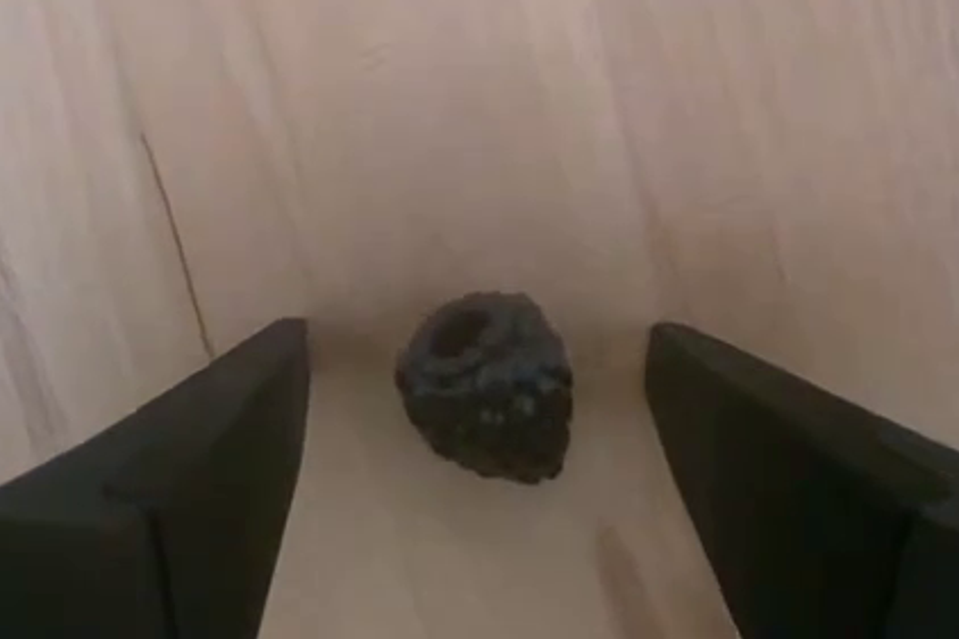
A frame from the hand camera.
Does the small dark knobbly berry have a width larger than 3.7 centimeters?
no

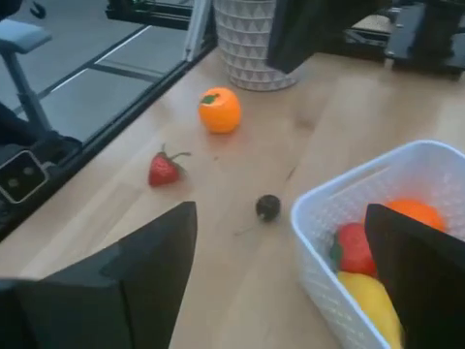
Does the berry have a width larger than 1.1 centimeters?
yes

